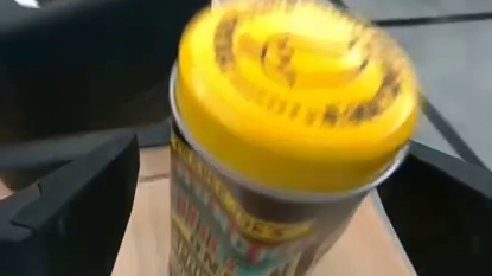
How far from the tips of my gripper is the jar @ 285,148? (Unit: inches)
2 inches
